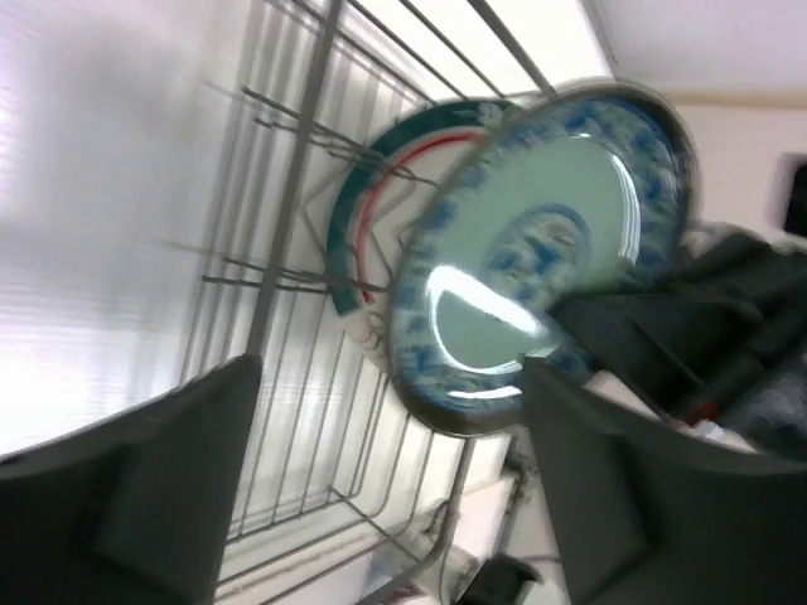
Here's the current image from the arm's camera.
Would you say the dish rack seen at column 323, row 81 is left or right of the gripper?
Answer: left
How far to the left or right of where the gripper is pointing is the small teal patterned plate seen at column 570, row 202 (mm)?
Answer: 71 millimetres right
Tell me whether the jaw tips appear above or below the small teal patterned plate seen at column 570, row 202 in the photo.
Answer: below
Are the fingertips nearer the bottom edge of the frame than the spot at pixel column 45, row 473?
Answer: no
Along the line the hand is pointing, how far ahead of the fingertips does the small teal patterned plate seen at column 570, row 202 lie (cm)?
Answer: 7.2 centimetres
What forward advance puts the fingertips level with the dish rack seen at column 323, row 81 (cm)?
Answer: 25.4 centimetres
